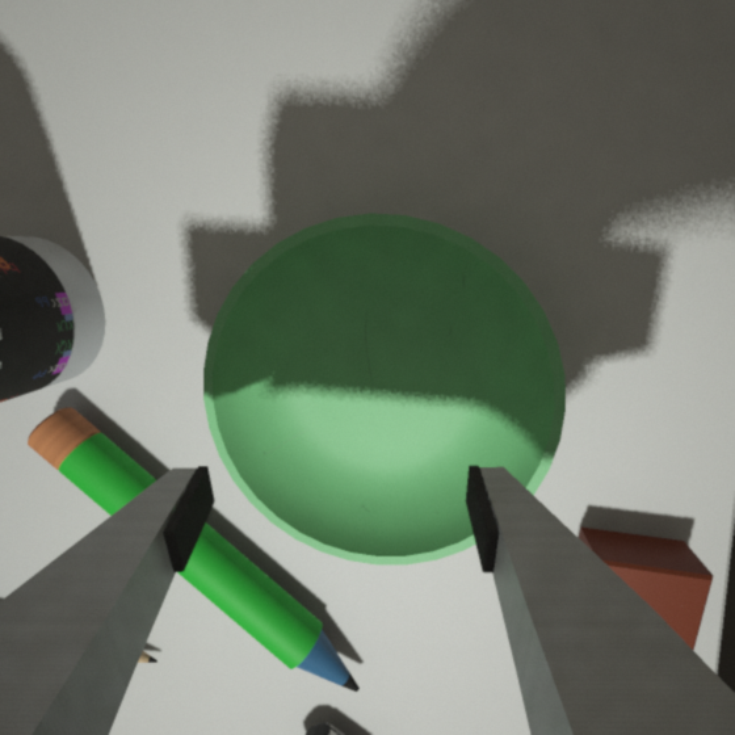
[request] Is the camera more than 2.9 inches away from the marker seen at (210, 554)?
[reply] Yes.
[request] the depth at the bowl seen at (381, 385)? Give it in inches. Digits only.
[reply] 6.1
[request] Could you figure out which of the surface at (719, 327) and the surface at (75, 251) is farther away?
[reply] surface at (75, 251)
